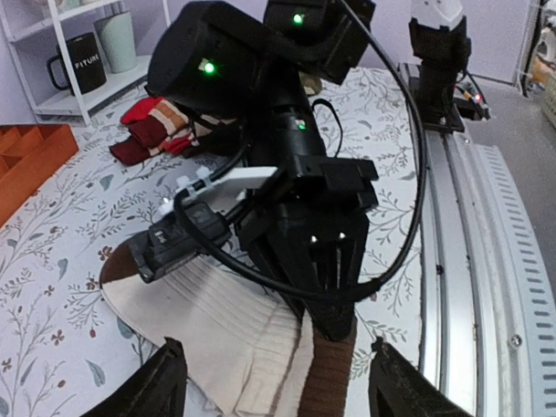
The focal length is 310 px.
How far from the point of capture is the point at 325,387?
0.506ft

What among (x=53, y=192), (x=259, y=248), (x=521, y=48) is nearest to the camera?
(x=259, y=248)

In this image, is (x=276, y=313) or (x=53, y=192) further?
(x=53, y=192)

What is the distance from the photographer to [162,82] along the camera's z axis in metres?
0.17

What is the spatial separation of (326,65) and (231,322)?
0.19m

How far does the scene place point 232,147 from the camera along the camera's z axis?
1.160 feet

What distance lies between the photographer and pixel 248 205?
0.647ft

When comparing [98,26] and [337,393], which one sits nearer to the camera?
[337,393]

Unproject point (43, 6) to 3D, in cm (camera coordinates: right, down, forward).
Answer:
(-41.7, -35.6, 36.1)

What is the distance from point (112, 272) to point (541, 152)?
1.810ft

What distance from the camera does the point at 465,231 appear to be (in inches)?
10.03

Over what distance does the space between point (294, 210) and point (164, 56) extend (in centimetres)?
12.5

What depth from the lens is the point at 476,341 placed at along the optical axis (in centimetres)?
18.0

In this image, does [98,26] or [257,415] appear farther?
[98,26]

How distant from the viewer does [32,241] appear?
10.83 inches

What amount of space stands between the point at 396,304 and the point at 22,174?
18.05 inches

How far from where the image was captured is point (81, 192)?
1.095 ft

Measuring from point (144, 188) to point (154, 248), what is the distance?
20.7 cm

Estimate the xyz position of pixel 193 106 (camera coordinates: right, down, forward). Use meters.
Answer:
(-0.053, -0.064, 0.183)

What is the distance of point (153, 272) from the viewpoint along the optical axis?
14.4 centimetres

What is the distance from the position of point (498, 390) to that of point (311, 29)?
0.921 feet

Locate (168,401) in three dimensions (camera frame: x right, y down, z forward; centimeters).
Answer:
(-3.3, 6.0, 7.9)

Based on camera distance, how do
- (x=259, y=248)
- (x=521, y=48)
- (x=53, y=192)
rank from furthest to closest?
1. (x=521, y=48)
2. (x=53, y=192)
3. (x=259, y=248)
